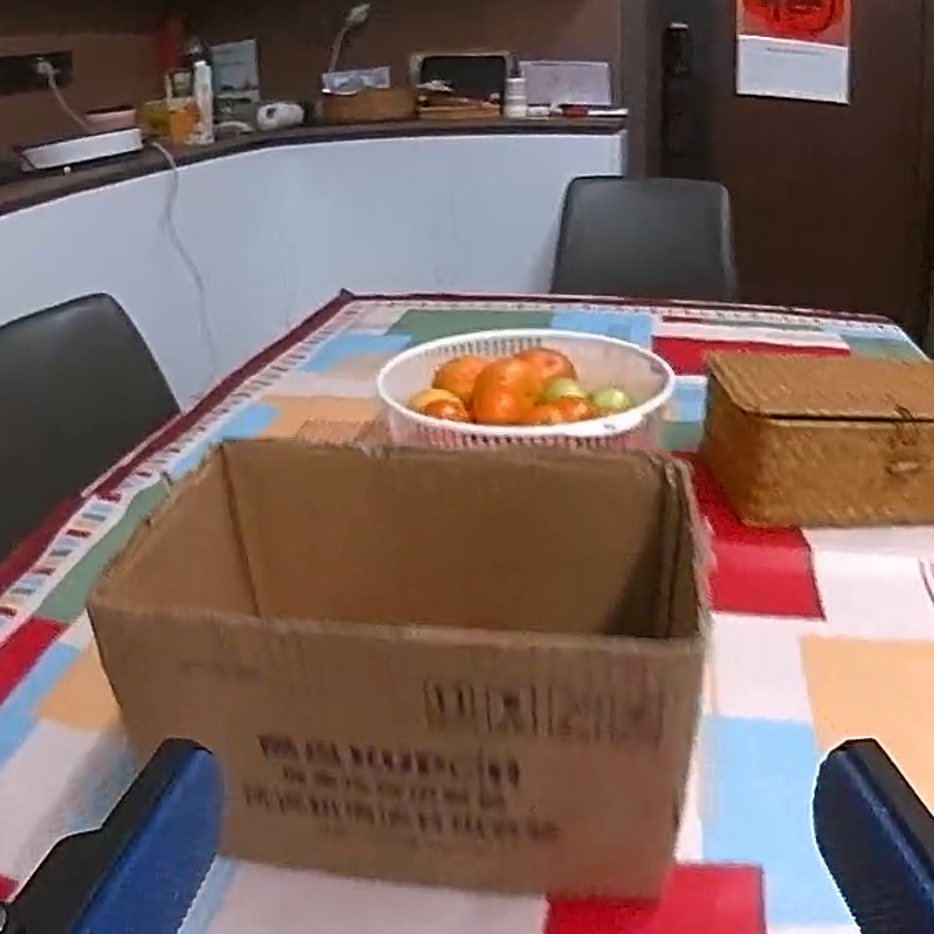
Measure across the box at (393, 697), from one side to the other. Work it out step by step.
Physical size: about 20.1 cm
Edges: (386, 877), (405, 447)
Apparent size = sqrt((405 - 386)^2 + (877 - 447)^2) = 430 px
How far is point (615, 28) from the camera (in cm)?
200.1
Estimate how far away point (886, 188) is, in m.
2.246
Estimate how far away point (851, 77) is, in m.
2.112
